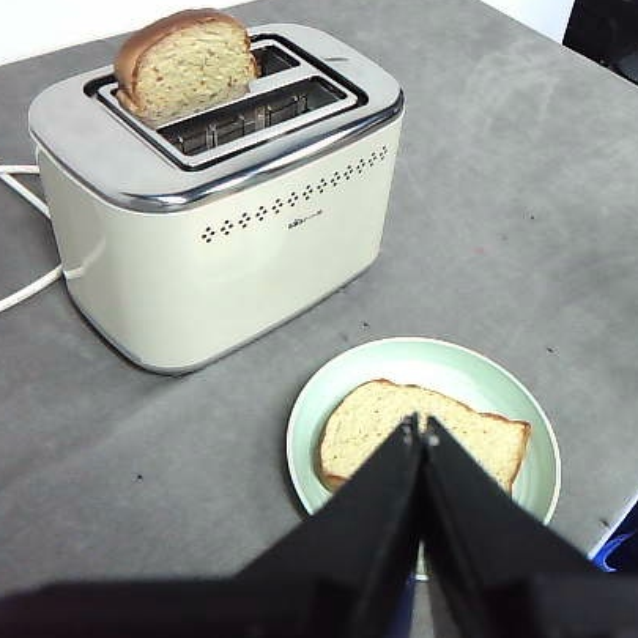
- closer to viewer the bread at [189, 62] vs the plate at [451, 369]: The bread
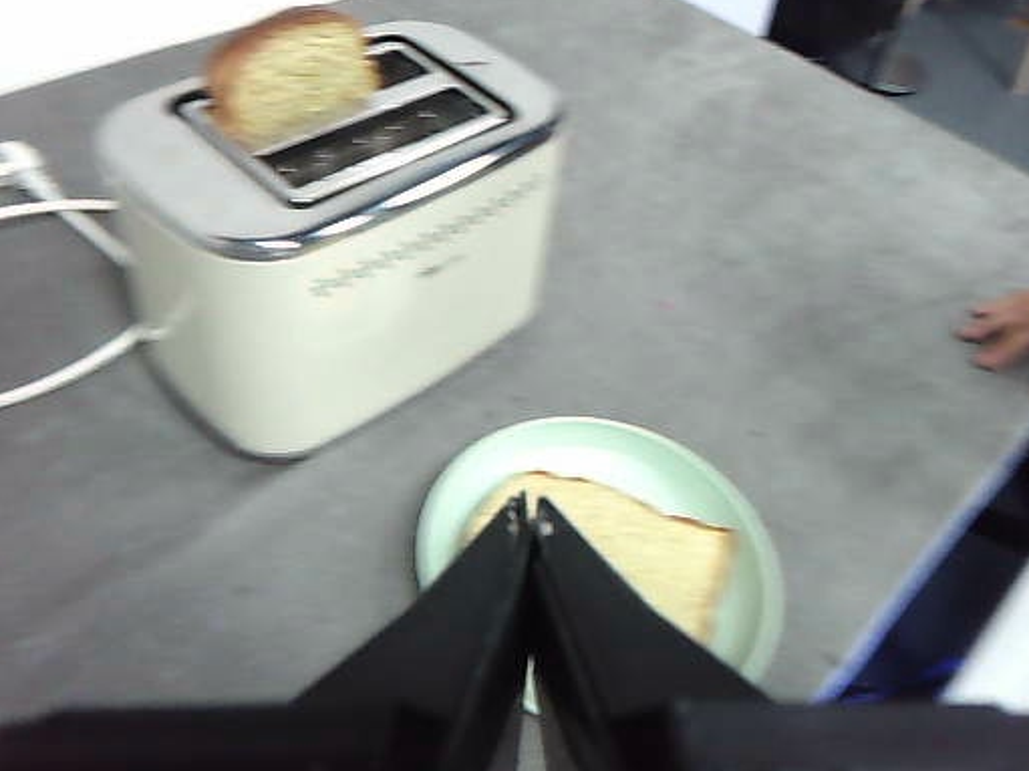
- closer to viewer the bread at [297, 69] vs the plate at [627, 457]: The bread
